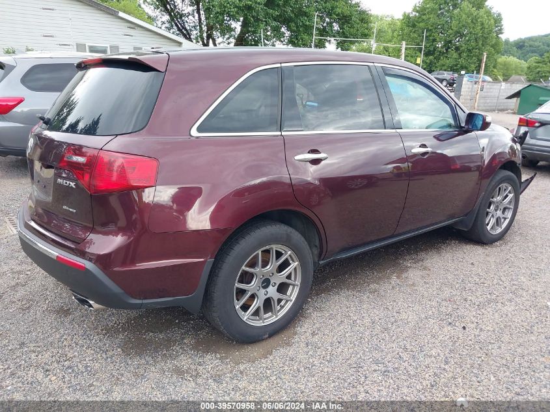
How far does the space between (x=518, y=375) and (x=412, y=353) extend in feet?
1.88

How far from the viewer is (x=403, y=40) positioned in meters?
58.9

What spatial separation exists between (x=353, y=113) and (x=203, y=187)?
4.55ft

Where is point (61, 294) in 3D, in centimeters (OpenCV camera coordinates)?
(-162, 67, 330)

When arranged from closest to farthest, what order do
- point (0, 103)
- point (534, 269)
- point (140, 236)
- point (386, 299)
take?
point (140, 236) < point (386, 299) < point (534, 269) < point (0, 103)

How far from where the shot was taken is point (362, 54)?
3.39 meters

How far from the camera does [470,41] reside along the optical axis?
54.8 metres

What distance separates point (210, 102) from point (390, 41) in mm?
73089

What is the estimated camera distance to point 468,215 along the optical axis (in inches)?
164

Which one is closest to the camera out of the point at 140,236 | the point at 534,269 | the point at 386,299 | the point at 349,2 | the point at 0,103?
the point at 140,236

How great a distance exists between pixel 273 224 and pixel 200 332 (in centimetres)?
88

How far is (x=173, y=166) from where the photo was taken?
2.23 meters

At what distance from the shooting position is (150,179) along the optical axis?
2180 millimetres

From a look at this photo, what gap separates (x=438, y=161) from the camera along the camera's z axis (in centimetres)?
358

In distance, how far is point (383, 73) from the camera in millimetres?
3359

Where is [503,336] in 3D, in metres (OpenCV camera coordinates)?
(1.49, 0.85, 2.84)

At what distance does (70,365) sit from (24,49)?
57.4 ft

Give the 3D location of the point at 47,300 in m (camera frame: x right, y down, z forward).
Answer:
(-1.68, 0.70, 3.21)

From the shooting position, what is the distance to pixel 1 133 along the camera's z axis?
630 centimetres

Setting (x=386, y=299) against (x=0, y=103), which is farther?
(x=0, y=103)

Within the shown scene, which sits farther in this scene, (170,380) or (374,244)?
(374,244)

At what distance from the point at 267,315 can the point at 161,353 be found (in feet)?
2.24

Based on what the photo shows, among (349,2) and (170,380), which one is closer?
(170,380)
